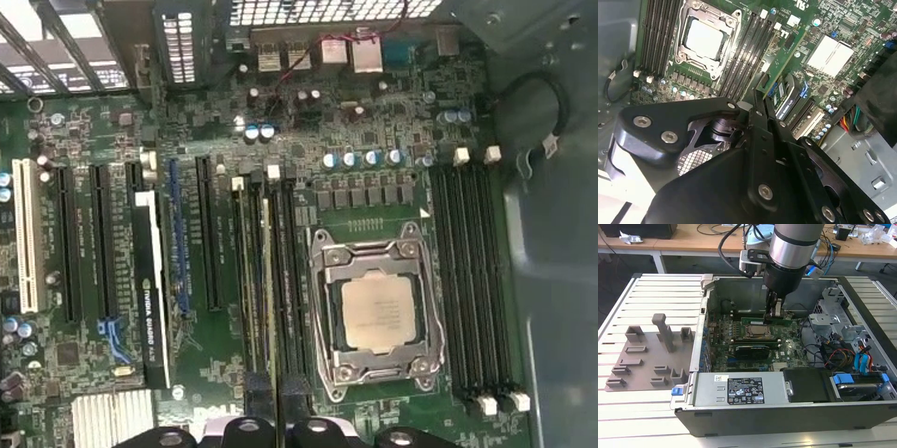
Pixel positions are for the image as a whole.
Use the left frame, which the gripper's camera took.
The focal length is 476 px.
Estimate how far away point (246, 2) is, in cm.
22.9
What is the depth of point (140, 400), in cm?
26.4
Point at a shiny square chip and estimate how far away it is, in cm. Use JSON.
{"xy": [378, 314], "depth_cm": 27.9}
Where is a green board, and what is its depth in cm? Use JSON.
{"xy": [365, 148], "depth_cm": 29.3}
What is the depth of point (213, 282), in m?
0.278
